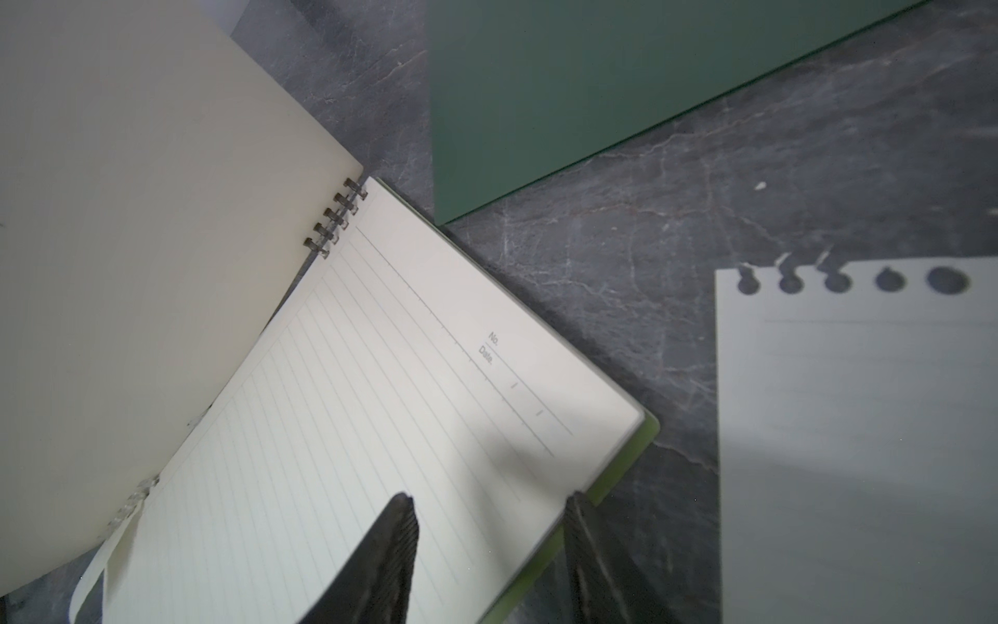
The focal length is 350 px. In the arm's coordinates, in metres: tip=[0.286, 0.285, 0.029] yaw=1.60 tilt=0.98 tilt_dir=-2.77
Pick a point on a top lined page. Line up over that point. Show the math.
Top lined page: pixel (403, 382)
Spot straight below the gripper: (516, 507)
Gap right in the picture ≈ -0.048 m
Gap up in the picture ≈ 0.041 m
Picture right, in the arm's axes = (cos(yaw), sin(yaw)) = (cos(1.60), sin(1.60)) = (-0.029, 1.000)
Picture up, in the arm's axes = (-sin(yaw), cos(yaw)) = (-1.000, -0.029)
Move = gap right × picture right + gap up × picture up = -0.048 × (-0.029, 1.000) + 0.041 × (-1.000, -0.029) = (-0.040, -0.049) m
Goal = tip + move = (0.286, 0.285) + (-0.040, -0.049) = (0.246, 0.236) m
Length of the move = √((-0.040)² + (-0.049)²) = 0.063 m
Lined up before the move (within 0.02 m)? 0.063 ≥ 0.02, so no
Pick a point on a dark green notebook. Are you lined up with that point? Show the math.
Dark green notebook: pixel (552, 79)
Spot straight below the gripper: (516, 507)
Gap right in the picture ≈ 0.025 m
Gap up in the picture ≈ 0.165 m
Picture right, in the arm's axes = (cos(yaw), sin(yaw)) = (cos(1.60), sin(1.60)) = (-0.029, 1.000)
Picture up, in the arm's axes = (-sin(yaw), cos(yaw)) = (-1.000, -0.029)
Move = gap right × picture right + gap up × picture up = 0.025 × (-0.029, 1.000) + 0.165 × (-1.000, -0.029) = (-0.166, 0.020) m
Goal = tip + move = (0.286, 0.285) + (-0.166, 0.020) = (0.120, 0.305) m
Length of the move = √((-0.166)² + 0.020²) = 0.167 m
Lined up (within 0.02 m)? 0.167 ≥ 0.02, so no
